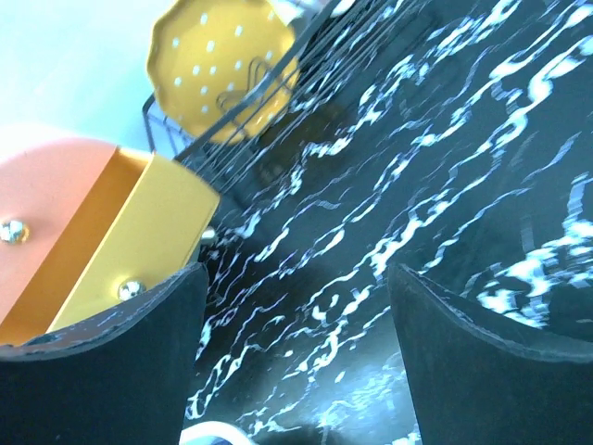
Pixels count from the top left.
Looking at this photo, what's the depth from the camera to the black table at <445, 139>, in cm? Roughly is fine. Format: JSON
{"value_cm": 36}

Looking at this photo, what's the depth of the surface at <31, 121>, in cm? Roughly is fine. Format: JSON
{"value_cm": 54}

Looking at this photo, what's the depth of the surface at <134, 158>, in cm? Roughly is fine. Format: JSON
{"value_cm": 34}

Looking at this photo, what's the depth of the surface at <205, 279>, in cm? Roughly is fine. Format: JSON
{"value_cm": 15}

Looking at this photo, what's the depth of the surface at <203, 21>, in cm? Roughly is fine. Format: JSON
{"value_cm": 43}

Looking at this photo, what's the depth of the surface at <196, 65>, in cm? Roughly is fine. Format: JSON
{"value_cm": 46}

